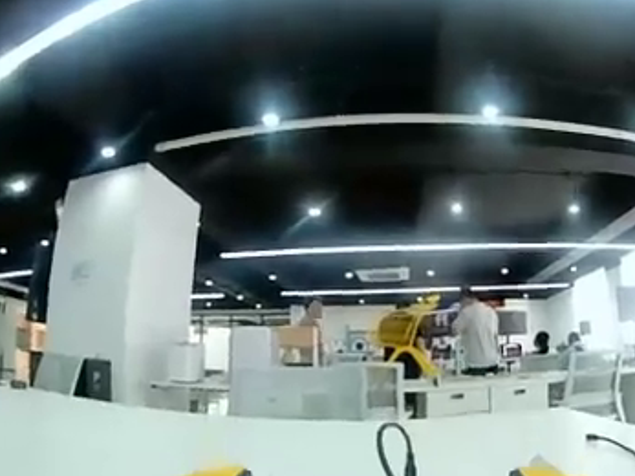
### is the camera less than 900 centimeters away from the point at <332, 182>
yes

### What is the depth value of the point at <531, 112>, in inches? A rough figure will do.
Roughly 106 inches.

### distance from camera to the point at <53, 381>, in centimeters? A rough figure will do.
About 133 centimeters.

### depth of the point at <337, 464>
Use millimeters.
The depth is 552 millimeters.

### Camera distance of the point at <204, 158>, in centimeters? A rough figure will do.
The depth is 365 centimeters.

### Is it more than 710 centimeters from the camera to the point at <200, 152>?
no

